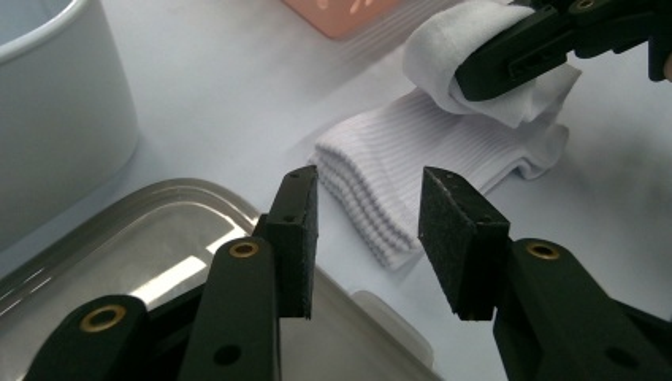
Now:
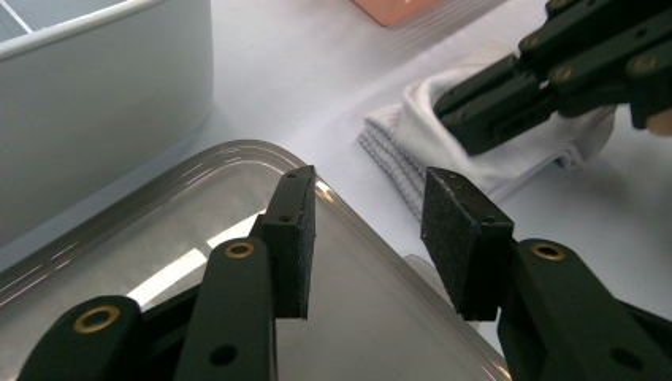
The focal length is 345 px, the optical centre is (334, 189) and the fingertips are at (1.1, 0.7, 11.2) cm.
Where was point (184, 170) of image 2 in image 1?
[120, 211]
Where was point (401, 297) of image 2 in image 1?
[351, 340]
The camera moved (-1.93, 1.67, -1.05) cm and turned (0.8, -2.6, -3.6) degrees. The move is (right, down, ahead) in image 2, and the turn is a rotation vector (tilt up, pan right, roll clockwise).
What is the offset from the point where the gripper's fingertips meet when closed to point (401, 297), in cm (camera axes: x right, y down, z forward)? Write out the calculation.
Same point in image 1: (351, 340)
Lens distortion: small
Without the rotation = (351, 340) rotated by (-0.8, 2.6, 3.6) degrees = (357, 347)
Parallax in y = 347 - 297 = 50 px
Pixels from centre = 347 - 189 = 158 px
Depth = (focal length * move down - pixels from centre * move ahead) / parallax = (345 * 1.67 - 158 * (-1.05)) / 50 = (576.15 - (-165.9)) / 50 = 742.05 / 50 = 14.8 cm
Right of the camera = (x - centre x) * depth / focal length = (401 - 334) * 14.8 / 345 = 2.9 cm
Down from the camera = (y - centre y) * depth / focal length = (297 - 189) * 14.8 / 345 = 4.6 cm
From the fingertips = (right, down, depth) - fingertips = (2.9, 4.6, 14.8) - (1.1, 0.7, 11.2) = (1.8, 3.9, 3.6) cm
If I closed now, would that point be between the fingertips? no
